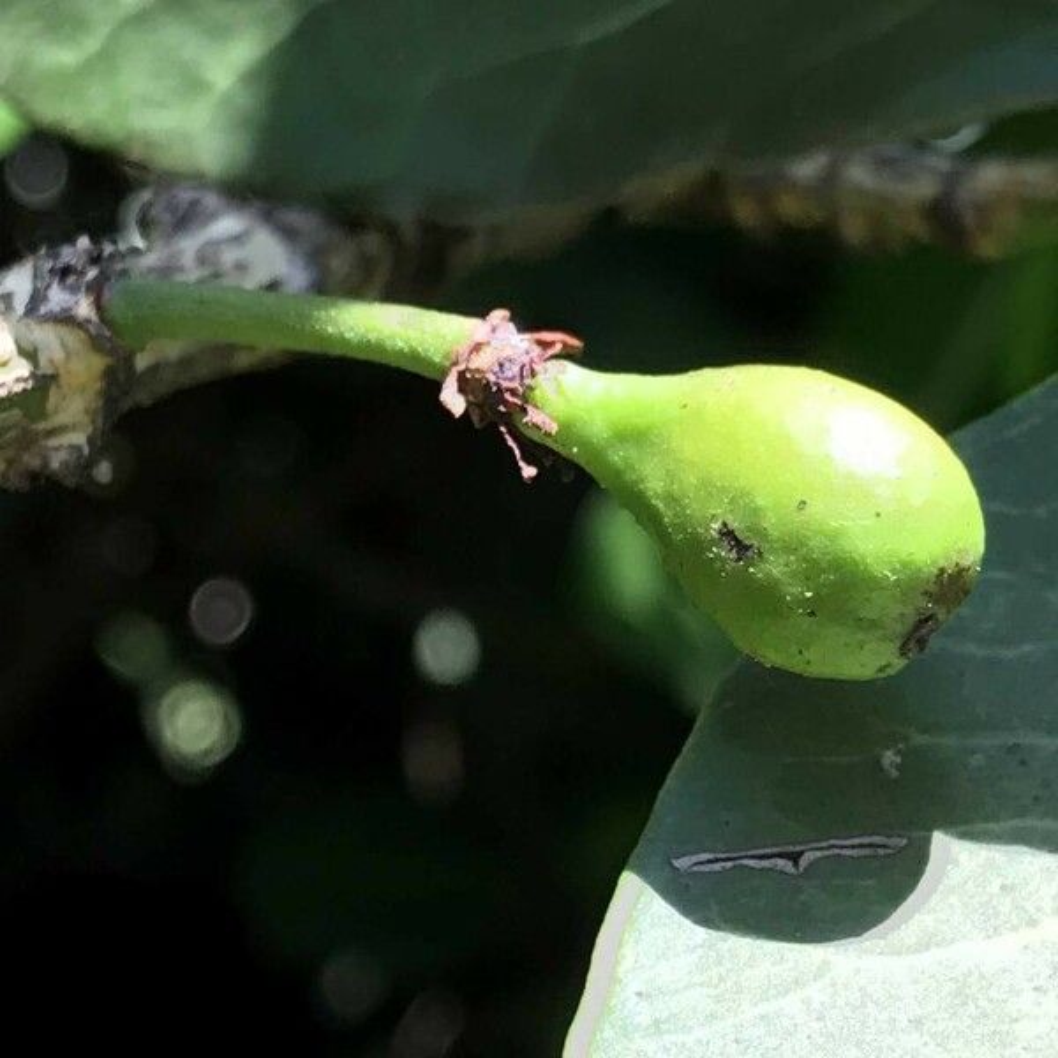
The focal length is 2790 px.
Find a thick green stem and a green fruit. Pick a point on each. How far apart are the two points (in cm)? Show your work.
Thick green stem: at (286, 321), depth ≈ 11.8 cm
Green fruit: at (785, 503), depth ≈ 11.2 cm
Gap in the image plane ≈ 2.2 cm
Depth gap = 11.8 - 11.2 = 0.6 cm
Distance = √(gap in the image plane² + depth gap²) = √(2.2² + 0.6²) = 2.3 cm
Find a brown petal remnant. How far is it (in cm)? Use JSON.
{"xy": [503, 378], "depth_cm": 11.8}
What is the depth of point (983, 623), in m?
0.128
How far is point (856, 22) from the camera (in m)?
0.136
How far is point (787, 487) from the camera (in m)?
0.112
